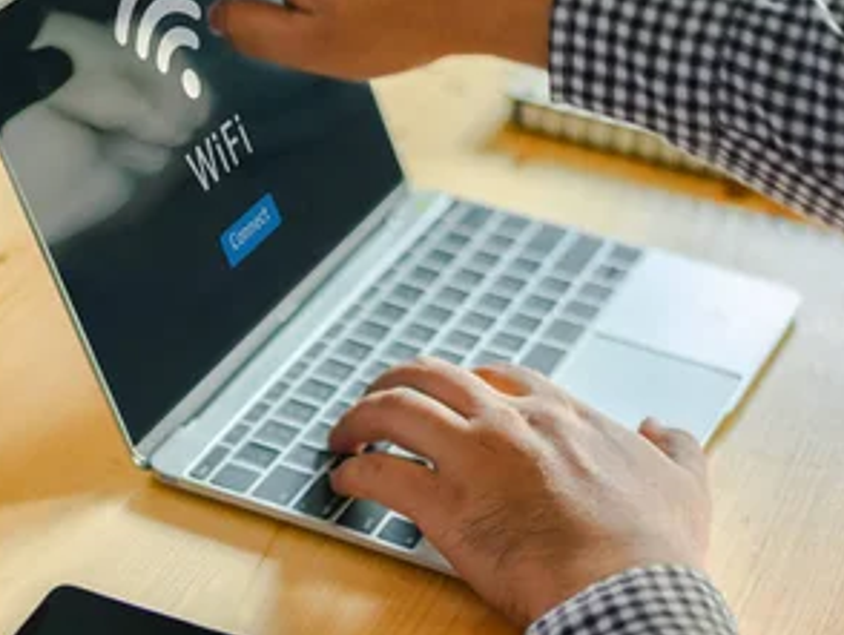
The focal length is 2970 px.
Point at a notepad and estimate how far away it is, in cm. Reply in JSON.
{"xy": [592, 127], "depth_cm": 138.8}
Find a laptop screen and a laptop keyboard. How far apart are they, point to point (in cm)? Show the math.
Laptop screen: at (170, 156), depth ≈ 117.6 cm
Laptop keyboard: at (400, 323), depth ≈ 122.5 cm
Difference in the image plane ≈ 11.5 cm
Depth difference = 122.5 - 117.6 = 4.9 cm
Straight-line distance = √(difference in the image plane² + depth difference²) = √(11.5² + 4.9²) = 12.5 cm
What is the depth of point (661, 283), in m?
1.274
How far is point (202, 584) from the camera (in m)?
1.081
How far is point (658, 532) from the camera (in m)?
1.060
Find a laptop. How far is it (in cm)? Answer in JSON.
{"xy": [299, 248], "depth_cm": 124.0}
